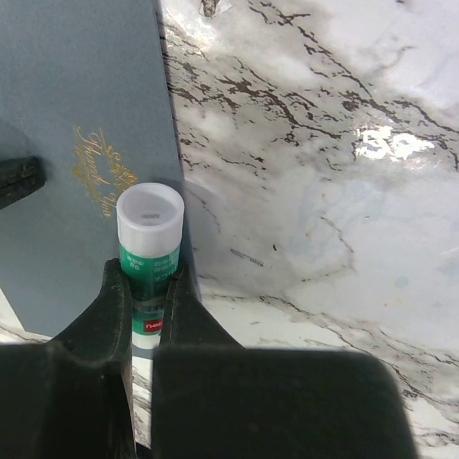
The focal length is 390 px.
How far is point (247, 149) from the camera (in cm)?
11.1
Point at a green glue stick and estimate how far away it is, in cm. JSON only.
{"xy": [151, 208], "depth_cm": 11.2}
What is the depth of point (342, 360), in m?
0.03
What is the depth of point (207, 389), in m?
0.03
